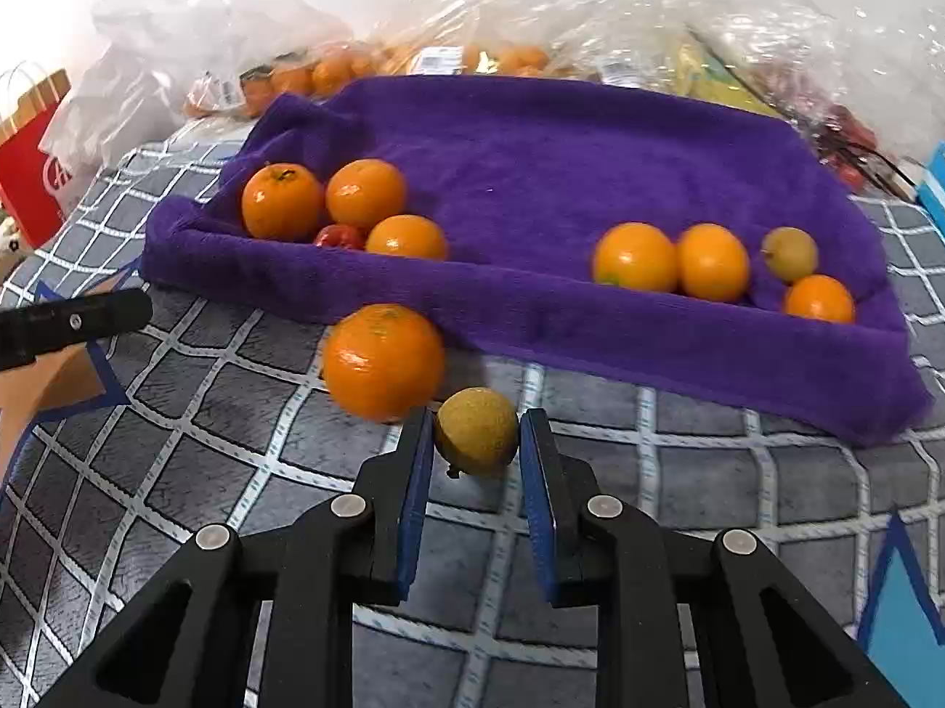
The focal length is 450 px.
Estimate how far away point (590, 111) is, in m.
0.279
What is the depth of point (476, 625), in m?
0.100
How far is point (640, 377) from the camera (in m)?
0.152
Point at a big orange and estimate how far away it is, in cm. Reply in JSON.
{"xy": [385, 352], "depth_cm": 13.7}
